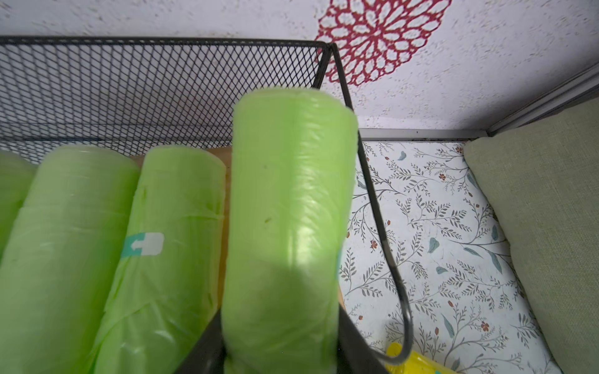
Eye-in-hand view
[INFO] more distant of the surface at (467, 169) / the surface at (90, 239): The surface at (467, 169)
[INFO] the surface at (326, 43) vs the surface at (205, 256) farther: The surface at (326, 43)
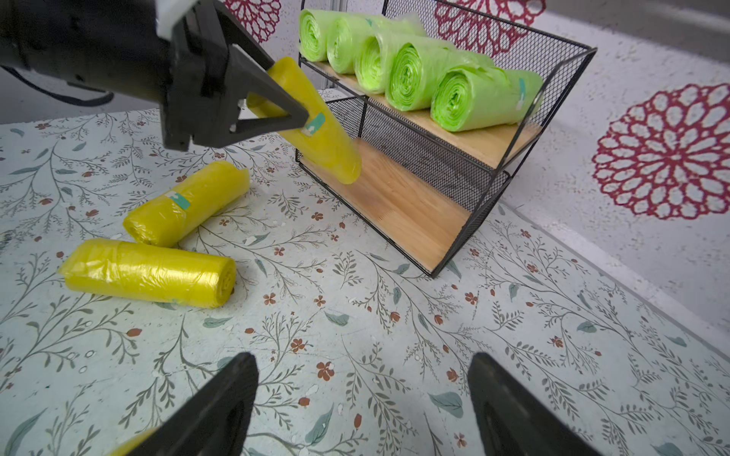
[INFO] more distant of the surface at (170, 394) / the surface at (192, 237): The surface at (192, 237)
[INFO] the surface at (285, 263) vs the surface at (186, 364) farther: The surface at (285, 263)
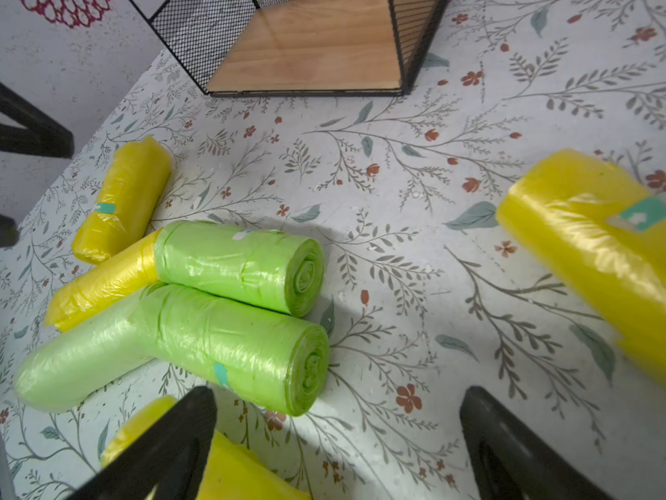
[INFO] more distant of the surface at (105, 296) / the surface at (600, 124): The surface at (105, 296)
[INFO] the surface at (258, 204) vs the surface at (663, 471) farther: The surface at (258, 204)
